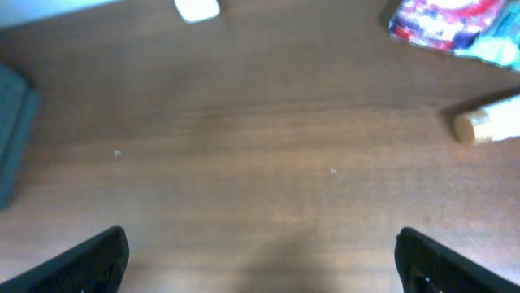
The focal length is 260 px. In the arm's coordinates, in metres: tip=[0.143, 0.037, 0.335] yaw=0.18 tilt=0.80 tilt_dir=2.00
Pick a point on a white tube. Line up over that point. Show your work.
White tube: pixel (490, 124)
Going straight down, the gripper lands at: (313, 240)
Gap right in the picture ~ 0.252 m
Gap up in the picture ~ 0.150 m
Picture right, in the arm's axes = (cos(yaw), sin(yaw)) = (cos(0.18), sin(0.18)) = (0.984, 0.179)
Picture up, in the arm's axes = (-sin(yaw), cos(yaw)) = (-0.179, 0.984)
Move = gap right * picture right + gap up * picture up = 0.252 * (0.984, 0.179) + 0.150 * (-0.179, 0.984) = (0.221, 0.193) m
Goal = tip + move = (0.143, 0.037) + (0.221, 0.193) = (0.364, 0.230) m
Distance to move = sqrt(0.221**2 + 0.193**2) = 0.293 m
Lined up before moving (within 0.02 m)? 0.293 >= 0.02, so no
